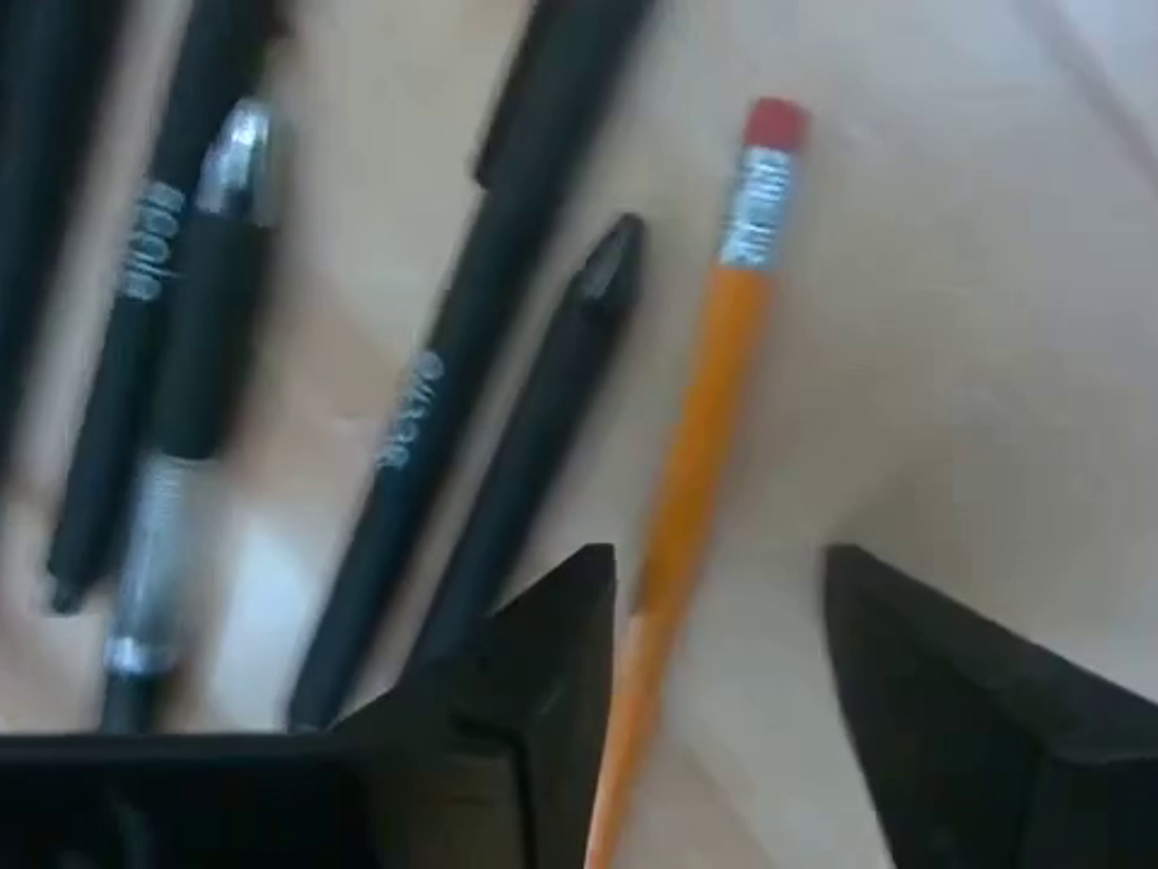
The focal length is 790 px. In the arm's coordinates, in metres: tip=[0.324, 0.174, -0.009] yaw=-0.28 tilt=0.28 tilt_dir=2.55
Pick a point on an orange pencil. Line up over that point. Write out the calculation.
Orange pencil: pixel (696, 411)
Spot straight below the gripper: (726, 560)
Error right in the image ≈ -0.004 m
Error up in the image ≈ 0.023 m
Image right, in the arm's axes = (cos(yaw), sin(yaw)) = (cos(-0.28), sin(-0.28)) = (0.961, -0.276)
Image up, in the arm's axes = (-sin(yaw), cos(yaw)) = (0.276, 0.961)
Move = error right · image right + error up · image up = -0.004 · (0.961, -0.276) + 0.023 · (0.276, 0.961) = (0.003, 0.023) m
Goal = tip + move = (0.324, 0.174) + (0.003, 0.023) = (0.327, 0.197) m
Distance to move = √(0.003² + 0.023²) = 0.023 m
Already lined up (within 0.02 m)? 0.023 ≥ 0.02, so no
